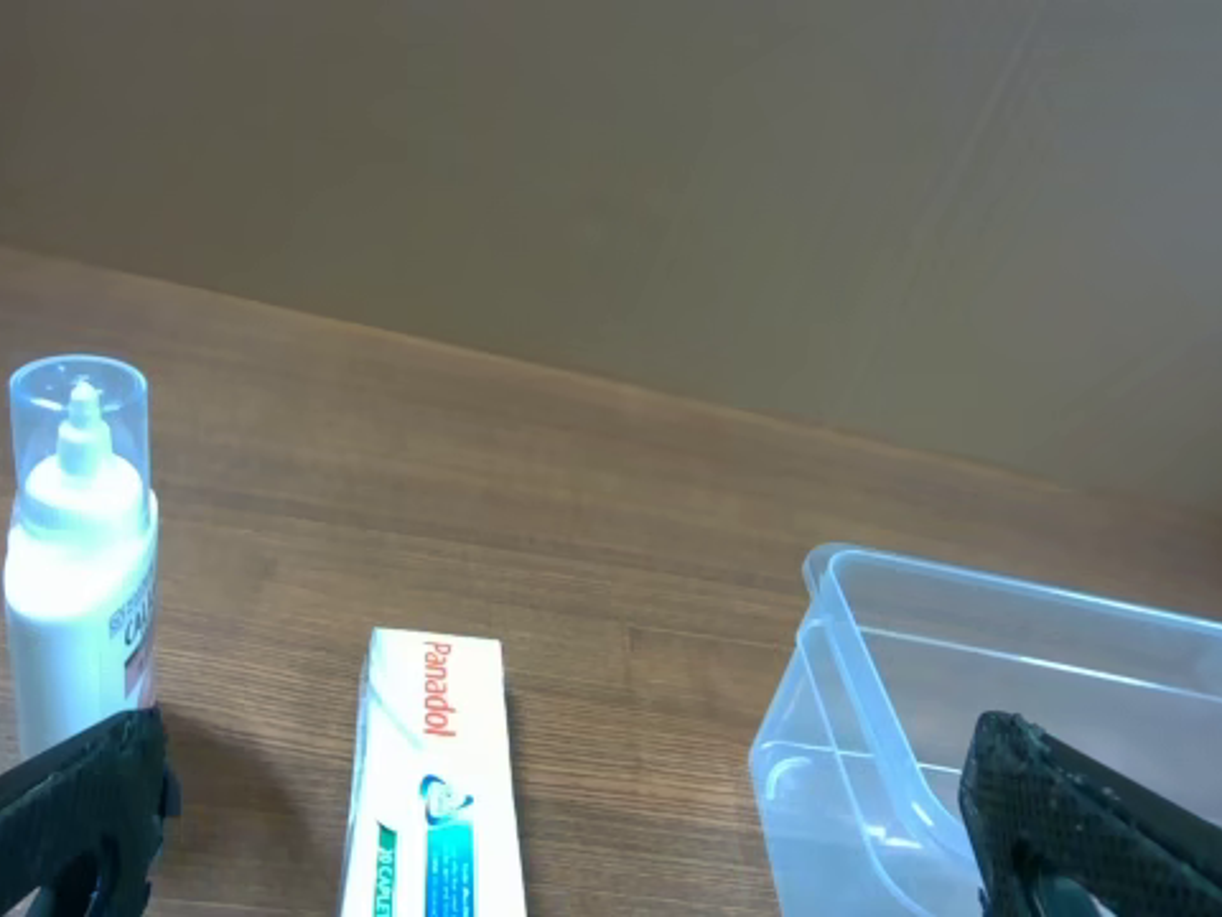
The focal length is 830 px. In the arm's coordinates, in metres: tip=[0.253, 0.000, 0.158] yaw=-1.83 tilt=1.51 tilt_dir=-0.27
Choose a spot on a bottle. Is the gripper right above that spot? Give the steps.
Bottle: pixel (80, 556)
Where the gripper would land: below the picture
Offset right in the picture ≈ -0.105 m
Offset up in the picture ≈ 0.095 m
Picture right, in the arm's axes = (cos(yaw), sin(yaw)) = (cos(-1.83), sin(-1.83)) = (-0.256, -0.967)
Picture up, in the arm's axes = (-sin(yaw), cos(yaw)) = (0.967, -0.256)
Move = offset right × picture right + offset up × picture up = -0.105 × (-0.256, -0.967) + 0.095 × (0.967, -0.256) = (0.119, 0.077) m
Target = tip + move = (0.253, 0.000) + (0.119, 0.077) = (0.372, 0.077) m
Distance to move = √(0.119² + 0.077²) = 0.142 m
Lined up (within 0.02 m)? 0.142 ≥ 0.02, so no
